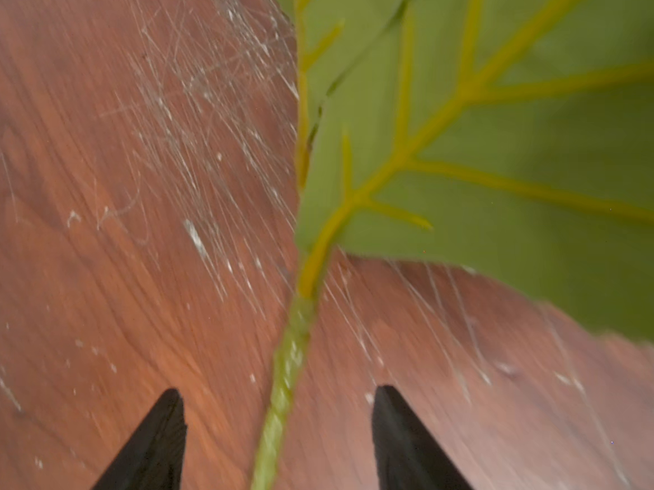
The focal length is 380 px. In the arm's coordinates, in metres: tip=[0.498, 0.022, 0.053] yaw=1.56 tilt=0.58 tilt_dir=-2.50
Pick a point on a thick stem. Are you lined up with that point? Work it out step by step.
Thick stem: at (291, 350)
Spot straight below the gripper: (329, 349)
Gap right in the picture ≈ -0.014 m
Gap up in the picture ≈ -0.002 m
Picture right, in the arm's axes = (cos(yaw), sin(yaw)) = (cos(1.56), sin(1.56)) = (0.011, 1.000)
Picture up, in the arm's axes = (-sin(yaw), cos(yaw)) = (-1.000, 0.011)
Move = gap right · picture right + gap up · picture up = -0.014 · (0.011, 1.000) + (-0.002) · (-1.000, 0.011) = (0.002, -0.014) m
Goal = tip + move = (0.498, 0.022) + (0.002, -0.014) = (0.500, 0.008) m
Length of the move = √(0.002² + (-0.014)²) = 0.014 m
Lined up (within 0.02 m)? 0.014 < 0.02, so yes
